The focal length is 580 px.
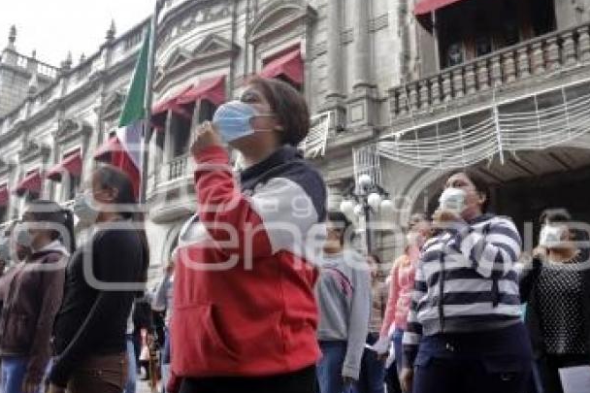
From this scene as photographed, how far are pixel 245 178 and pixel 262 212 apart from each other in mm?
277

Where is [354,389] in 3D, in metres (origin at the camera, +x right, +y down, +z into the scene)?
(0.60, 1.93, 5.75)

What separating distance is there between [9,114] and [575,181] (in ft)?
80.5

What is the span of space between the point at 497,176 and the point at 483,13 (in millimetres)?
3058

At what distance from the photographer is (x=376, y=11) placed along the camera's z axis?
40.9 feet

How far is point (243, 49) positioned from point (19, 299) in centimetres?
1221

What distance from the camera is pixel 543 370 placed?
3462mm

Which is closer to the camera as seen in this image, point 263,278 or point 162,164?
point 263,278

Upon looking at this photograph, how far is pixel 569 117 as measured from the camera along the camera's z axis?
8.83 metres

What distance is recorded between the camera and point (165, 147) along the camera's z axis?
15218mm

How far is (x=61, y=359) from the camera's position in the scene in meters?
2.49

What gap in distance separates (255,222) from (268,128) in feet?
1.36

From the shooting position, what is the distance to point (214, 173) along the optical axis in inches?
66.7

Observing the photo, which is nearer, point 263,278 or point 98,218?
point 263,278

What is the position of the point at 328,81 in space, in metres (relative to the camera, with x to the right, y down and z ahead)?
(0.71, -2.42, 12.37)

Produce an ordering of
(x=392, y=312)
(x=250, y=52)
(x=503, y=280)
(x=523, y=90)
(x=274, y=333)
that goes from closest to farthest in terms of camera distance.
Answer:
(x=274, y=333)
(x=503, y=280)
(x=392, y=312)
(x=523, y=90)
(x=250, y=52)

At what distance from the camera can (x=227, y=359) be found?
152 cm

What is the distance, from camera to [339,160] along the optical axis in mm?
11699

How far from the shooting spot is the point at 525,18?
410 inches

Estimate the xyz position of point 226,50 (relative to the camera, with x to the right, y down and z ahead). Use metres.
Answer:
(-1.71, -3.63, 14.57)

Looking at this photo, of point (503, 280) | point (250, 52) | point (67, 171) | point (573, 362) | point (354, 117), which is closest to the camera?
point (503, 280)

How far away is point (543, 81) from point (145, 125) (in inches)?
256
